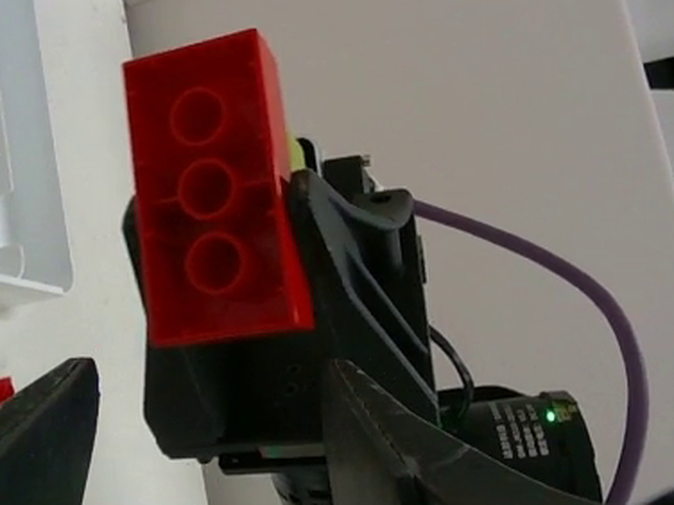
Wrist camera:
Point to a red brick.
(212, 215)
